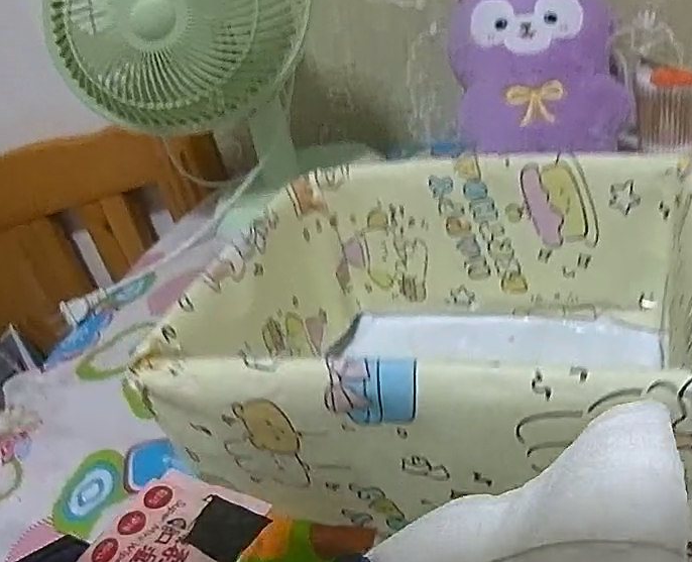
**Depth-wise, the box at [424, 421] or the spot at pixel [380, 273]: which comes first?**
The box at [424, 421] is in front.

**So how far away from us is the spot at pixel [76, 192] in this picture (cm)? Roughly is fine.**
Close to 78 cm.

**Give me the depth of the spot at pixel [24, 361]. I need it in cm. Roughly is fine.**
The camera is 96 cm from the spot at pixel [24, 361].

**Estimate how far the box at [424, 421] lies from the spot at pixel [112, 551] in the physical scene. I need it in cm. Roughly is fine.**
Around 9 cm, point to point.

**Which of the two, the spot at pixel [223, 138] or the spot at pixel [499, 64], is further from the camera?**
The farther one is the spot at pixel [223, 138].

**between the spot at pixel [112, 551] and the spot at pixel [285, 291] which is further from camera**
I'd go with the spot at pixel [285, 291].

